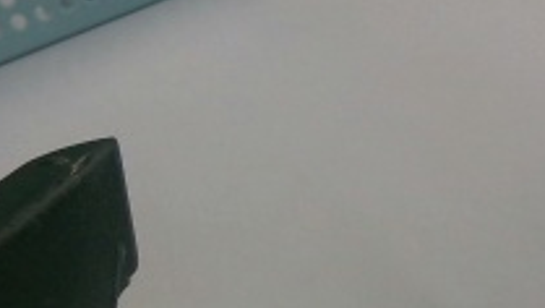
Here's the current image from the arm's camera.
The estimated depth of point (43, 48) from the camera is 0.389 meters.
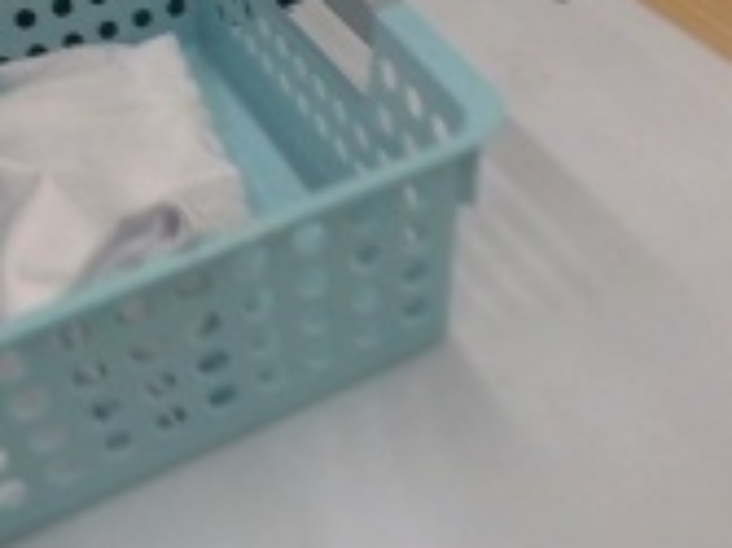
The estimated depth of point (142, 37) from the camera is 0.393 meters.
